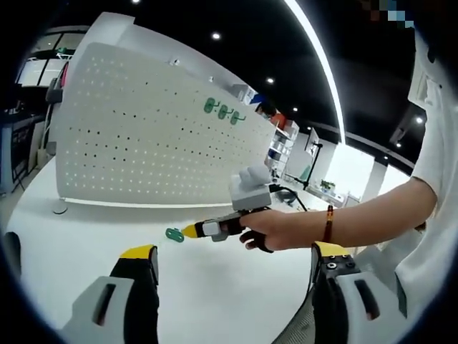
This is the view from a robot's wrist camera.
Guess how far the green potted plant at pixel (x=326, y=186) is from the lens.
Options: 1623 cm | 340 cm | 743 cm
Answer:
340 cm
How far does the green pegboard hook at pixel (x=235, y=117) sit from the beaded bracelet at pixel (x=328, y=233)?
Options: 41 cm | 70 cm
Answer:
41 cm
